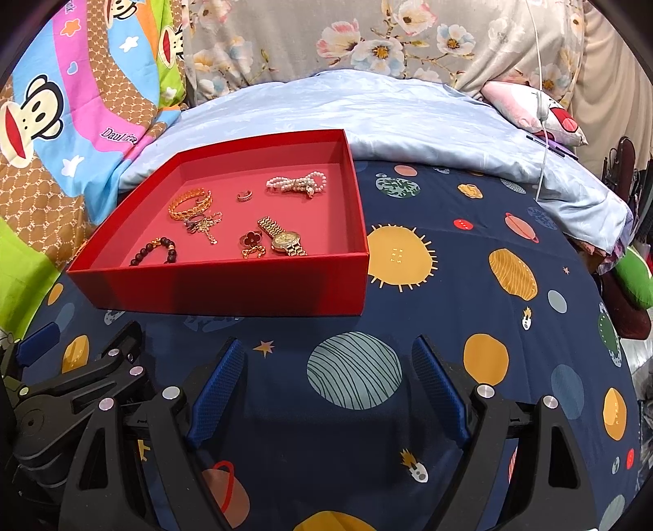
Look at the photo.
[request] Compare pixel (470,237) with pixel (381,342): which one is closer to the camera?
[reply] pixel (381,342)
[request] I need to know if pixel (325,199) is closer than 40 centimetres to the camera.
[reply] yes
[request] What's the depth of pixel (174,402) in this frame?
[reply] 6.2 centimetres
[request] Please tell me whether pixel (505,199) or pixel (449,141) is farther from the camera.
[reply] pixel (449,141)
